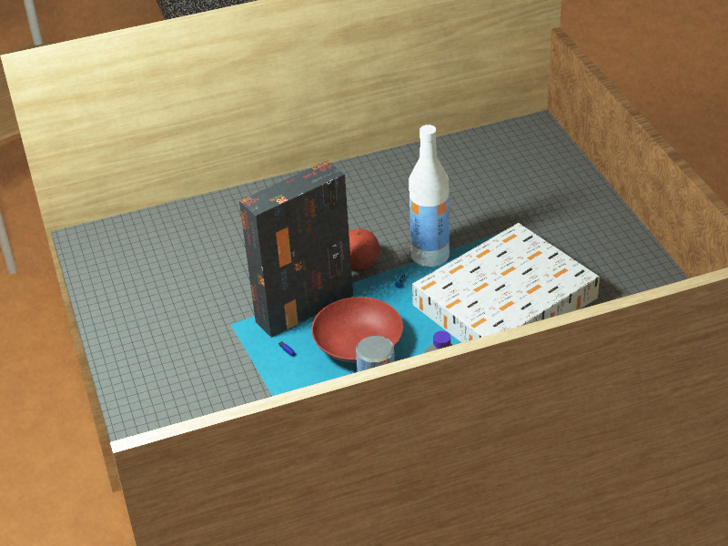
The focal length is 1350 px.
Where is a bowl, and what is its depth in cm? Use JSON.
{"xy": [354, 325], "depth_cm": 253.9}
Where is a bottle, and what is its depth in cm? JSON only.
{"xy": [429, 205], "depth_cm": 256.5}
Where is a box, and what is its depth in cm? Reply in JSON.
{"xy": [298, 247], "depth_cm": 244.4}
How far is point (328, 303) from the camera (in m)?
2.576
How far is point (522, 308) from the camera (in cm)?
247.8
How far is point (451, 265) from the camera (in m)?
2.579
